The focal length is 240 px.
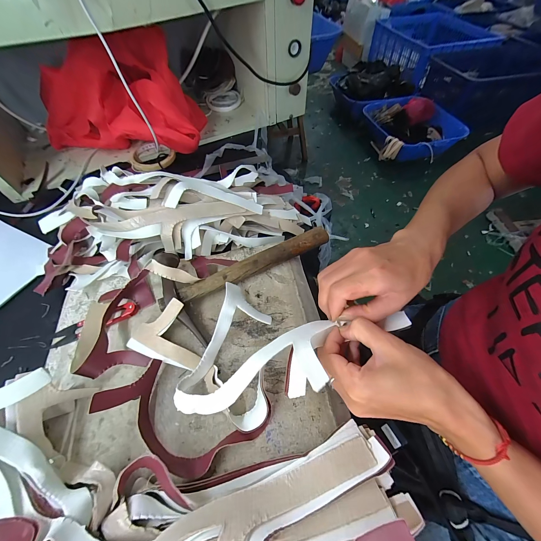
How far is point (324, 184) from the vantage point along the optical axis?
1.538 meters

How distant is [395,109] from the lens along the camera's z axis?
5.231 ft

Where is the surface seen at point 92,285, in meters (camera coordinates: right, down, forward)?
(-0.241, 0.020, 0.328)

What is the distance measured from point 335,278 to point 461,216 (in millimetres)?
190

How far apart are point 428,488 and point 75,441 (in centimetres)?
38.1

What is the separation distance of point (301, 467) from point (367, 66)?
8.184ft

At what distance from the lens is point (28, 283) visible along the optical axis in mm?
366

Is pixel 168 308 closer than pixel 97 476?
No

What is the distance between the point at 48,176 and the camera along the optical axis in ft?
1.660

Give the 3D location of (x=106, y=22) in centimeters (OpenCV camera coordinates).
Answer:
(-25.1, -37.9, 37.2)

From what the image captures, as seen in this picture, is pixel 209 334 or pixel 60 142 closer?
pixel 209 334

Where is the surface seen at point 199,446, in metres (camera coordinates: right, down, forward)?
(-0.065, 0.162, 0.224)

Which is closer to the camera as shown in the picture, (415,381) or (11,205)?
(415,381)

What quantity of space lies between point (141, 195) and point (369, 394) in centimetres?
36.6

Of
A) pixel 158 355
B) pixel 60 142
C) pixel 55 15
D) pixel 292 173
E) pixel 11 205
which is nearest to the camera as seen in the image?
pixel 158 355

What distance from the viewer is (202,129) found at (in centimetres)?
58.1

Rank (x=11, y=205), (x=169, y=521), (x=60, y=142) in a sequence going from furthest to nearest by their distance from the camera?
(x=60, y=142) > (x=11, y=205) > (x=169, y=521)

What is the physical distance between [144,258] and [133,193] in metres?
0.098

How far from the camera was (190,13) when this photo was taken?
1.308 feet

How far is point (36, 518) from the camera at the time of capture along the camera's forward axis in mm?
177

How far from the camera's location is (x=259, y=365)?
20.6 centimetres

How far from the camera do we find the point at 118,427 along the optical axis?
236mm

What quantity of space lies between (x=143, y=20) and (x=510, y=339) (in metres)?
0.638
